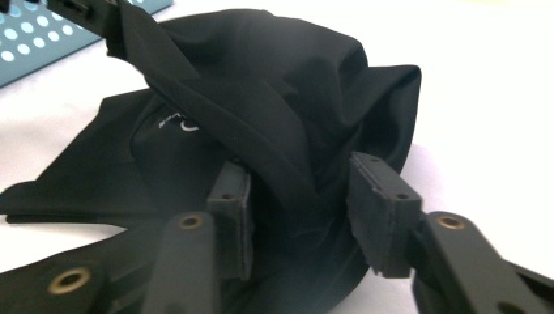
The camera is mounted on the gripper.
### Okay, the surface at (x=516, y=117) versus the surface at (x=488, y=236): which one's closer to the camera? Use a full sentence.
Weighing the surface at (x=516, y=117) against the surface at (x=488, y=236) for camera distance, the nearer is the surface at (x=488, y=236).

### Find the depth of the surface at (x=109, y=185). (in metres) Tell me briefly.
The camera depth at the surface at (x=109, y=185) is 0.185 meters.

### Which is closer to where the photo was taken from, the surface at (x=386, y=85) or the surface at (x=456, y=152)? Use a full sentence.
Weighing the surface at (x=386, y=85) against the surface at (x=456, y=152) for camera distance, the nearer is the surface at (x=386, y=85).

### Length of the straight line joining the surface at (x=488, y=236) and the surface at (x=516, y=117)? (in metres) Use a full sentence.
A straight line from the surface at (x=488, y=236) to the surface at (x=516, y=117) would be 0.094 meters long.

### Now find how far the surface at (x=473, y=45) is from the surface at (x=455, y=128). (in metres) Use a full sentence.
A straight line from the surface at (x=455, y=128) to the surface at (x=473, y=45) would be 0.106 meters long.

### Give me the direct distance from the surface at (x=386, y=85) to the surface at (x=456, y=152). (in metres) Use a full sentence.
The surface at (x=456, y=152) lies at a distance from the surface at (x=386, y=85) of about 0.079 meters.

